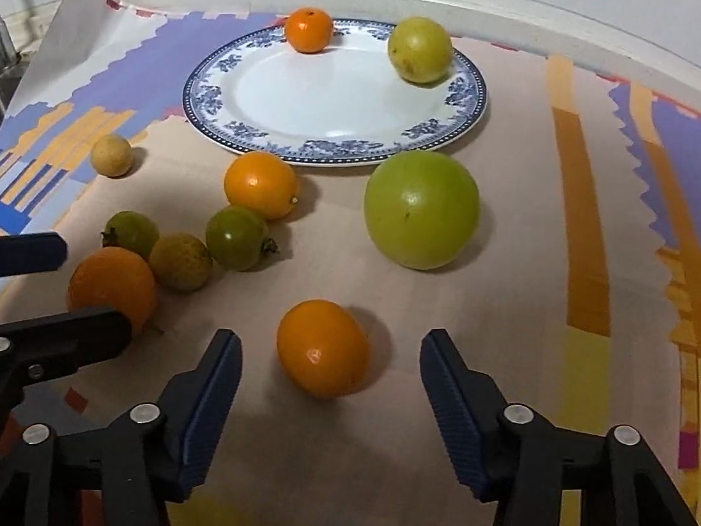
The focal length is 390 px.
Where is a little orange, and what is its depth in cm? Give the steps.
Pixel: (323, 349)
Edge pixels: (294, 307), (351, 391)
Size in the image = √((351 - 294)² + (391 - 307)²) = 102 px
True size ≈ 3.5 cm
Distance = focal length × true size / size in the image = 390 × 3.5 / 102 = 13.4 cm
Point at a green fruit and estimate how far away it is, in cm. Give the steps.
Pixel: (422, 208)
Edge pixels: (414, 268), (427, 151)
Size in the image = √((427 - 414)² + (268 - 151)²) = 118 px
True size ≈ 4.7 cm
Distance = focal length × true size / size in the image = 390 × 4.7 / 118 = 15.5 cm
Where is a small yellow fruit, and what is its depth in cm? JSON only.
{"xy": [110, 153], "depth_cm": 21.0}
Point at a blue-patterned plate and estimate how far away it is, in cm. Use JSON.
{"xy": [337, 107], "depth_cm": 25.4}
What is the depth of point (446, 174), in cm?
14.5
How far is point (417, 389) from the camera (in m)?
0.137
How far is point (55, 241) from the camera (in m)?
0.146
